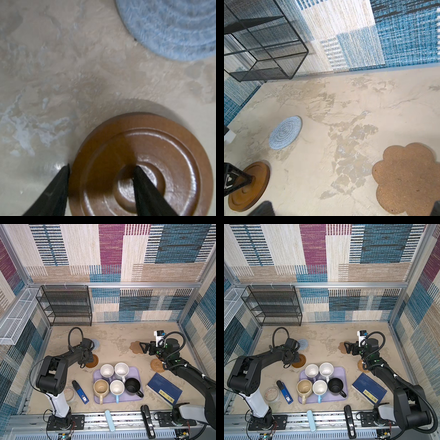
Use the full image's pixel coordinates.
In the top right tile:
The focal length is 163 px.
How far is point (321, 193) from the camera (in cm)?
31.2
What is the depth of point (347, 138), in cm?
36.6
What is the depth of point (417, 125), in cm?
31.9
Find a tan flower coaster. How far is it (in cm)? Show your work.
Position in the image: (414, 179)
Edge pixels: (390, 212), (433, 152)
Span in the image = √((433 − 390)² + (212 − 152)²) = 74 px
Physical span ≈ 11.5 cm
Depth = focal length × physical span / span in the image = 163 × 11.5 / 74 = 25.3 cm
